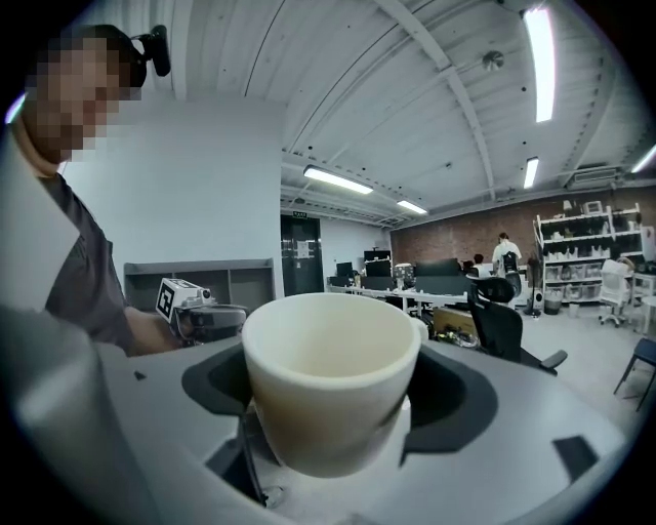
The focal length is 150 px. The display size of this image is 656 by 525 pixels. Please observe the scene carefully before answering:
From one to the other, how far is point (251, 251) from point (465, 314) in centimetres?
248.1

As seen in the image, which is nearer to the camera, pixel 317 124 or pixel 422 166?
pixel 317 124

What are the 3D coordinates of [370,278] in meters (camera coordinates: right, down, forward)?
(0.789, 0.321, 2.931)

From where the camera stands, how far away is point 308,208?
12.824ft

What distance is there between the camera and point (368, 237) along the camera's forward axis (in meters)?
5.546

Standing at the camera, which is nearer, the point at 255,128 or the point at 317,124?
the point at 255,128

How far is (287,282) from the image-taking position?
13.269ft

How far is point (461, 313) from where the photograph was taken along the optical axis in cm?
162.0

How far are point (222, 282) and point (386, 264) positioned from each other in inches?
96.72

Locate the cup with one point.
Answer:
(331,368)

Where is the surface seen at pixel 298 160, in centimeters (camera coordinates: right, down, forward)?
(-45.2, -147.8, 199.7)

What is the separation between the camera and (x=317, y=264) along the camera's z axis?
4.557m

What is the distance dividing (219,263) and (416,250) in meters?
5.423

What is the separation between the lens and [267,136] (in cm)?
104.6

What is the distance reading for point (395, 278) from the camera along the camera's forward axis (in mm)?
2551

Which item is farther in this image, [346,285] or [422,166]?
[346,285]

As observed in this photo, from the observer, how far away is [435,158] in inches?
78.35

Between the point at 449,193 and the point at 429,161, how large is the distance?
172.5cm

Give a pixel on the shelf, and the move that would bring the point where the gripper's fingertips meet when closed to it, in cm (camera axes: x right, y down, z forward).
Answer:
(221,276), offset (-66.3, 3.7, 74.0)
